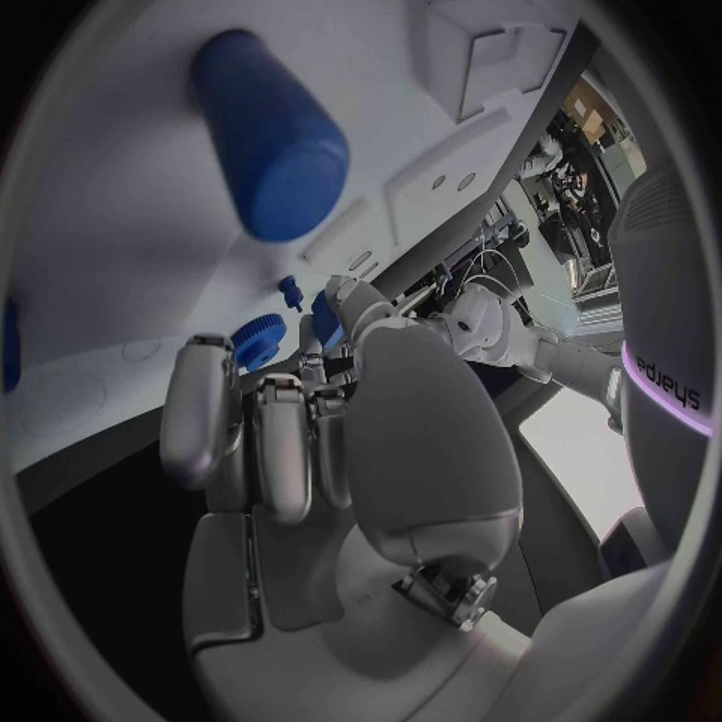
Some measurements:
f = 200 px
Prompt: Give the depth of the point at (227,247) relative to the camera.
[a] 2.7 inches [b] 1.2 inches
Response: a

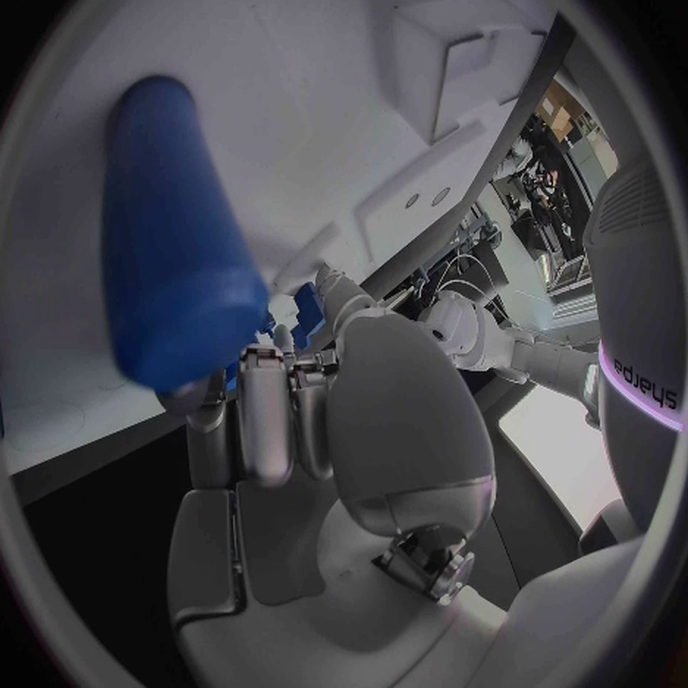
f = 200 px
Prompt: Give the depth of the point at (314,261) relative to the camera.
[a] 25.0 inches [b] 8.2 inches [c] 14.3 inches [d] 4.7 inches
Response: d

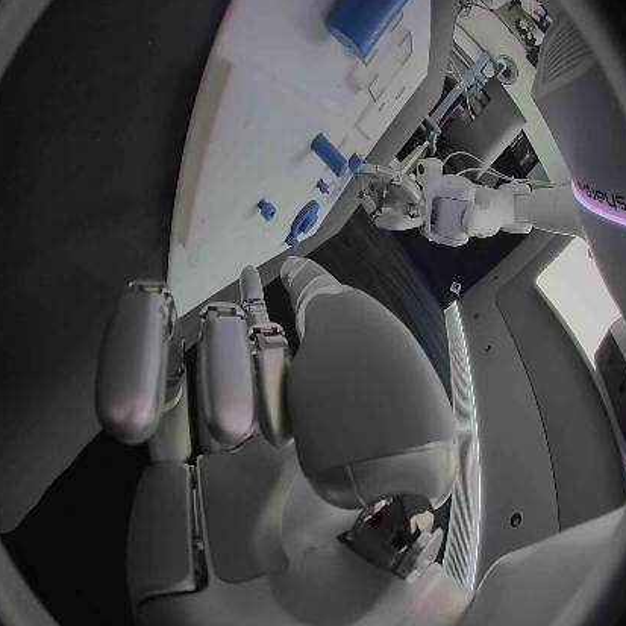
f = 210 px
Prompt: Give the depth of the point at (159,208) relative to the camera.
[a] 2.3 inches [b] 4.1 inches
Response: b

